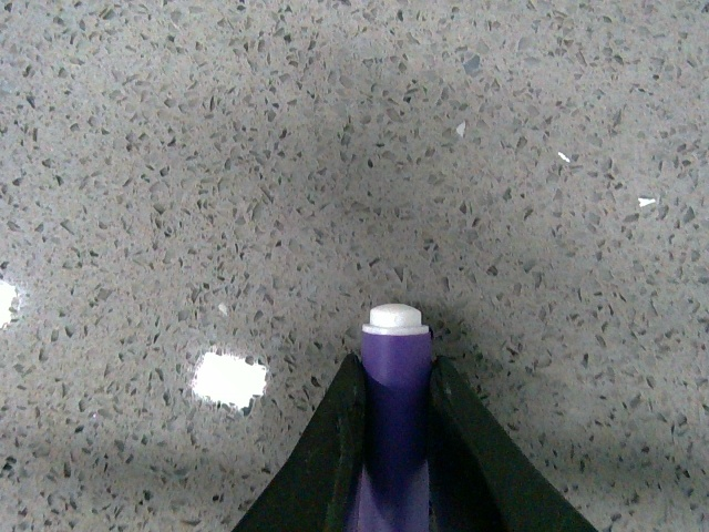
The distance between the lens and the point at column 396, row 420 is 3.4 inches.
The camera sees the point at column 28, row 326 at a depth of 4.2 inches.
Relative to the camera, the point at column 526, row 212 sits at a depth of 4.6 inches.
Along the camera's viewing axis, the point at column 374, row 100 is 4.6 inches out.
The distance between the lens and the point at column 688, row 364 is 4.5 inches.
